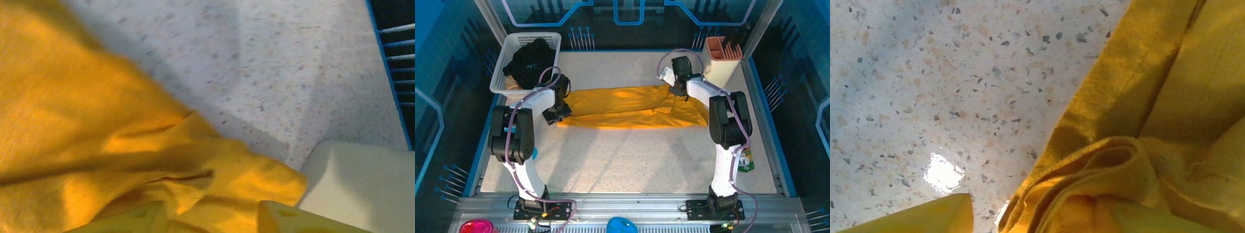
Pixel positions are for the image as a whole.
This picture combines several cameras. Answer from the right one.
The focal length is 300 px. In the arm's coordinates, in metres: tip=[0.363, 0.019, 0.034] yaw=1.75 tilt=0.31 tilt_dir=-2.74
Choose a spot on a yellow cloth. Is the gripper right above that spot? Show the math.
Yellow cloth: pixel (1105, 163)
Spot straight below the gripper: (1032, 211)
Offset right in the picture ≈ 0.022 m
Offset up in the picture ≈ 0.016 m
Picture right, in the arm's axes = (cos(yaw), sin(yaw)) = (cos(1.75), sin(1.75)) = (-0.178, 0.984)
Picture up, in the arm's axes = (-sin(yaw), cos(yaw)) = (-0.984, -0.178)
Move = offset right × picture right + offset up × picture up = 0.022 × (-0.178, 0.984) + 0.016 × (-0.984, -0.178) = (-0.020, 0.019) m
Goal = tip + move = (0.363, 0.019) + (-0.020, 0.019) = (0.343, 0.038) m
Distance to move = √((-0.020)² + 0.019²) = 0.028 m
Lined up (within 0.02 m)? 0.028 ≥ 0.02, so no
